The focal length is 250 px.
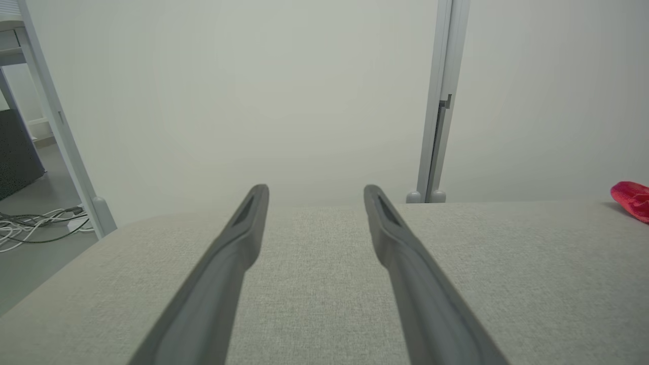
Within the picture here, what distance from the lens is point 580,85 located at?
580 millimetres

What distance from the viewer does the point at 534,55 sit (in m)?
0.56

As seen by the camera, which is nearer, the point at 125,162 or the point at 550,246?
the point at 550,246

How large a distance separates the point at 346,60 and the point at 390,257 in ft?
1.92

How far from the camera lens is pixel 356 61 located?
0.58 meters

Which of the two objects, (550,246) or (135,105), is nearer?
(550,246)

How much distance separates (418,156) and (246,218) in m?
0.65

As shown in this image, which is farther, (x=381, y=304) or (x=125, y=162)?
(x=125, y=162)

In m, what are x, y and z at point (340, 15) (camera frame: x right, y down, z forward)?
(0.036, -0.353, 0.548)

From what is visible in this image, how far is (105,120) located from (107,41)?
20.9 cm

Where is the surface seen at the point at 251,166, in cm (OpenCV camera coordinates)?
(-20.6, -2.1, 70.0)

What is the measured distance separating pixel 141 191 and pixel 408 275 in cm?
90.4

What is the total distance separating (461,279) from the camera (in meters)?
0.25

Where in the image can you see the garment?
(633, 198)

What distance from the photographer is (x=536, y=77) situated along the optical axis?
0.58m

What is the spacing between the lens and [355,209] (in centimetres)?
40.6

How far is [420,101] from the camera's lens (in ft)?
2.00

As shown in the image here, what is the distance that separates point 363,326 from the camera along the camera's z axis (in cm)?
21.0
